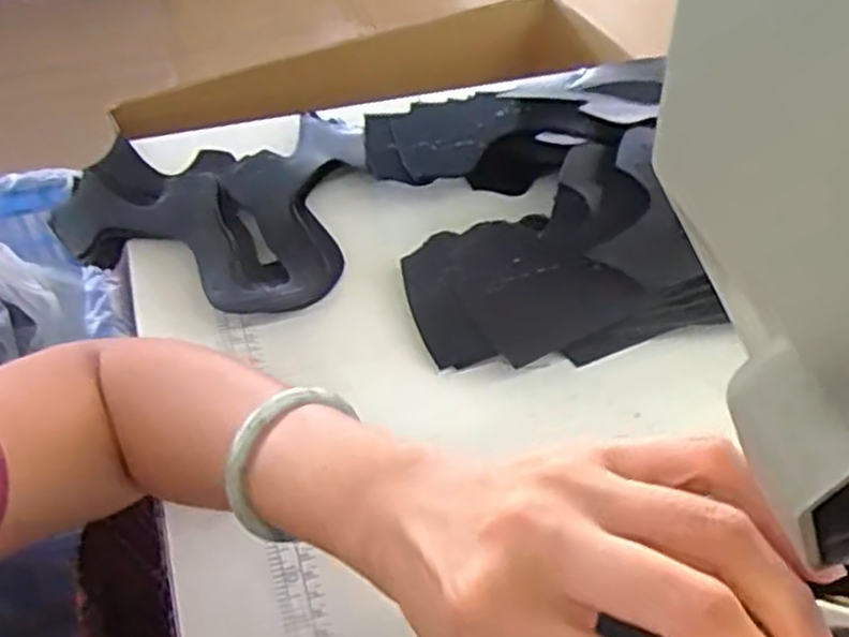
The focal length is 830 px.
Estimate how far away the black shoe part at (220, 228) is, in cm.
57.1
